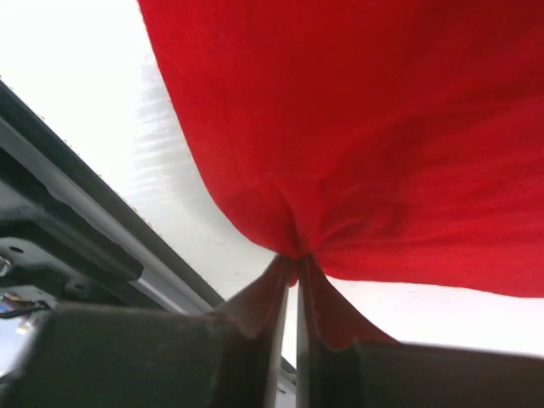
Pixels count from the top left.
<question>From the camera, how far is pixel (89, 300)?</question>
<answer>0.189m.</answer>
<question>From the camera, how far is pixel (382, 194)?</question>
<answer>0.109m.</answer>
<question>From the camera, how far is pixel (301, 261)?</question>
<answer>0.130m.</answer>
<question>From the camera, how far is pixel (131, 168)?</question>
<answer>0.115m.</answer>
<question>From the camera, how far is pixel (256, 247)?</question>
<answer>0.152m.</answer>
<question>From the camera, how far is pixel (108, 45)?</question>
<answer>0.081m.</answer>
